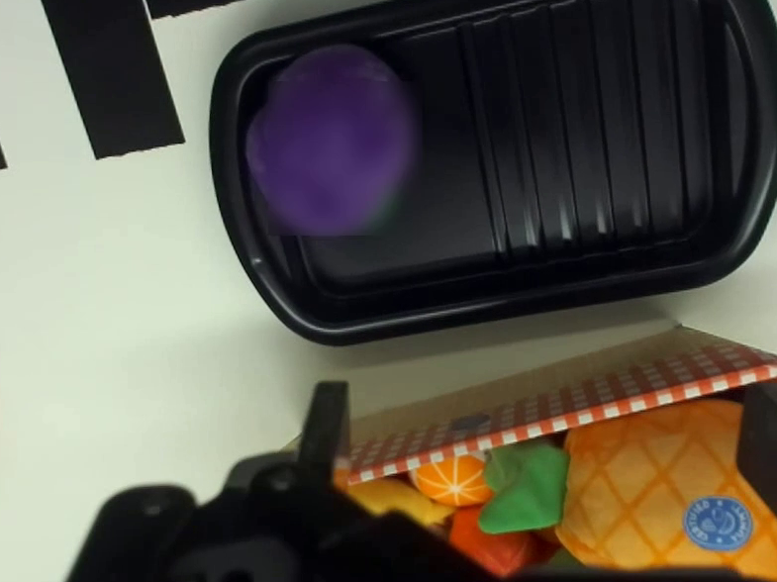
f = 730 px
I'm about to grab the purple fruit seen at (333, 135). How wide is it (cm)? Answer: 6.6
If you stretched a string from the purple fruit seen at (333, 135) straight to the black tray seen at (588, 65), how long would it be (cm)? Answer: 12.7
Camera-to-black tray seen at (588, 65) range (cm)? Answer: 33.4
